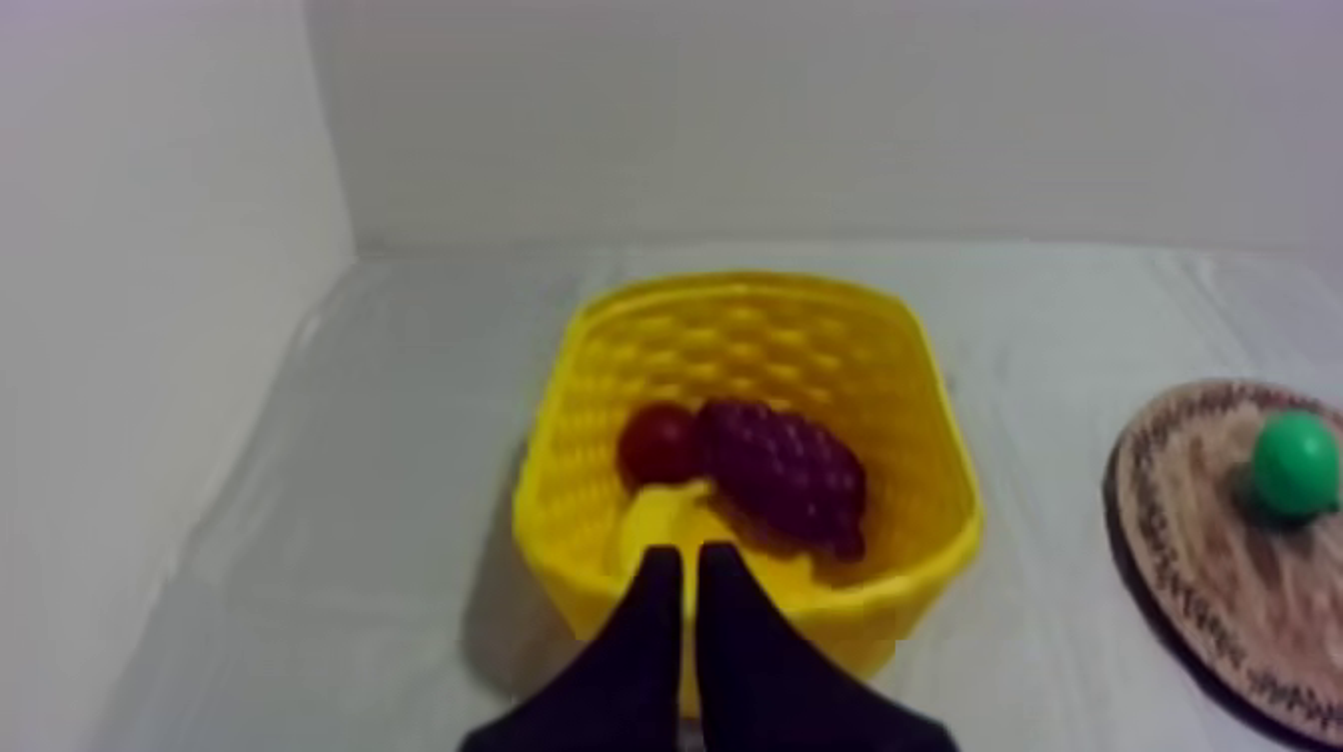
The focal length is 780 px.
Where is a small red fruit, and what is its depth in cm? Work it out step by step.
Location: (660, 459)
Edges: (655, 402), (659, 482)
Span in pixels = sqrt((659 - 655)^2 + (482 - 402)^2) = 80 px
Real span: about 4.5 cm
Depth = focal length * real span / span in pixels = 780 * 4.5 / 80 = 43.9 cm
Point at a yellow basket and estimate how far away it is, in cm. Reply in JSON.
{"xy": [794, 341], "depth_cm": 43.5}
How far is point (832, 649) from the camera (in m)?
0.266
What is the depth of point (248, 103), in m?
0.500
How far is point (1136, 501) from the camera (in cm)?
39.2
